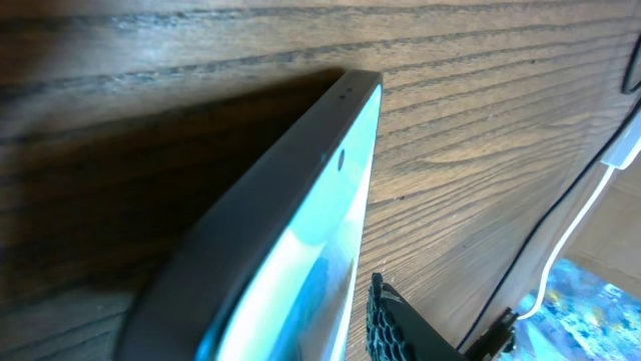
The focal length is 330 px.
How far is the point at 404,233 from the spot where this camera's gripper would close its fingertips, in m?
0.062

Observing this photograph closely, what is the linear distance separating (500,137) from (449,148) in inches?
1.93

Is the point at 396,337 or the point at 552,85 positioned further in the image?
the point at 552,85

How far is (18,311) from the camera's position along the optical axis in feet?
0.186

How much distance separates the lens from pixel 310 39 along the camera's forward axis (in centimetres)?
6.9

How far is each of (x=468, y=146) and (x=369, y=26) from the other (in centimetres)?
8.8

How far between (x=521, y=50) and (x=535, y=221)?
0.265 m

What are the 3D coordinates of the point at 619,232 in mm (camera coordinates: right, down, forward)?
(693, 118, 749)

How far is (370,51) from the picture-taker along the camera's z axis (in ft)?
0.265

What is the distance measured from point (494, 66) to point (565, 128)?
16.2cm

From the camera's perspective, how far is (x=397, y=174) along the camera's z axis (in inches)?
4.59

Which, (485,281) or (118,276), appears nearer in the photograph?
(118,276)

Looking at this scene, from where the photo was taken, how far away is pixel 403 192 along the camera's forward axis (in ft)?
0.411

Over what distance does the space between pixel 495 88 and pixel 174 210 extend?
0.130m

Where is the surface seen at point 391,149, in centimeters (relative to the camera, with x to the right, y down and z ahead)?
(2.3, -1.0, 10.7)

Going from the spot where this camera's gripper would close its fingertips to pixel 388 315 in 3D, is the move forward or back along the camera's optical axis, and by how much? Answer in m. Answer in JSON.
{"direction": "back", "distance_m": 0.020}

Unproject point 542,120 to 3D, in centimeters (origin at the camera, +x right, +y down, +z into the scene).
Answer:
(13.3, -3.6, 19.4)

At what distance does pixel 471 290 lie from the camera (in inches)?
11.52

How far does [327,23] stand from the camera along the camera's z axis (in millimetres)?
69

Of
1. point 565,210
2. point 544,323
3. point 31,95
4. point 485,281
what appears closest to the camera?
point 31,95

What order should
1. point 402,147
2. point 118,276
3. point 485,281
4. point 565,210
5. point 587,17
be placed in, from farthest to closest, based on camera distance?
point 565,210 > point 485,281 > point 587,17 > point 402,147 > point 118,276

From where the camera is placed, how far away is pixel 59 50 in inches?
1.75

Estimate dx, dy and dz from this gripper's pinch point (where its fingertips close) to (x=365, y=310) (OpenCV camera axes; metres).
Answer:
(0.022, 0.028, 0.061)

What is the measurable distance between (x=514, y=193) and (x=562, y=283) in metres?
0.865

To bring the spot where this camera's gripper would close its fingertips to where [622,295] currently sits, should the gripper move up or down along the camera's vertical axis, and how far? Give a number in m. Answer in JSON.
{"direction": "down", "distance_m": 0.242}

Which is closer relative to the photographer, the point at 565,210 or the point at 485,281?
the point at 485,281

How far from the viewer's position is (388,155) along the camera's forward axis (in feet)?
0.352
